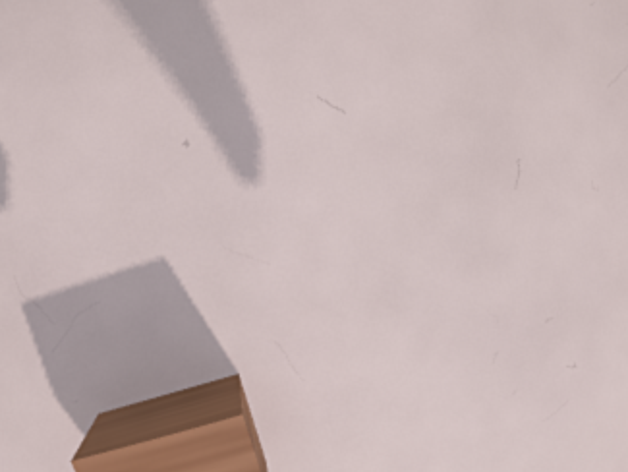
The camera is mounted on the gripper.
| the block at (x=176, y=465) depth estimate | 11.9 centimetres. |
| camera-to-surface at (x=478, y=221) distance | 16.3 centimetres. |
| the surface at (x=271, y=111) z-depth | 15.2 centimetres. |
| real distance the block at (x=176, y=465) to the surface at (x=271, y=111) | 9.6 centimetres. |
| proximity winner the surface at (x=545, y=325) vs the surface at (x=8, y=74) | The surface at (x=8, y=74). |
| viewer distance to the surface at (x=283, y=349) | 15.6 centimetres. |
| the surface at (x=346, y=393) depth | 16.0 centimetres. |
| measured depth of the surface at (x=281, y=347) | 15.6 centimetres. |
